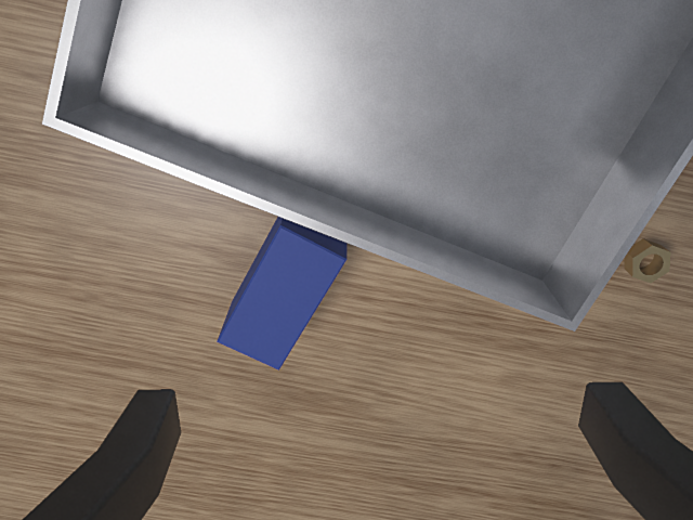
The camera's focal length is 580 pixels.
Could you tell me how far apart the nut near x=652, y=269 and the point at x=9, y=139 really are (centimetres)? 33.8
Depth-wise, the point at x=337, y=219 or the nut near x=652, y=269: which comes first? point at x=337, y=219
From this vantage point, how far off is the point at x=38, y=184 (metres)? 0.295
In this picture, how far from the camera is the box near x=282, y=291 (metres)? 0.270
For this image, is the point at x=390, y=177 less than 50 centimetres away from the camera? yes
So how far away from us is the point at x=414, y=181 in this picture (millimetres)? 292
